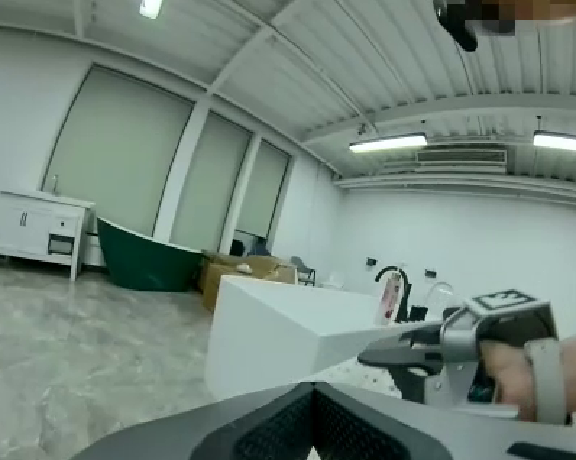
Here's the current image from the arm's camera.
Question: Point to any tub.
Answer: <281, 330>

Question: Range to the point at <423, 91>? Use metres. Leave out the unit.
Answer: 2.19

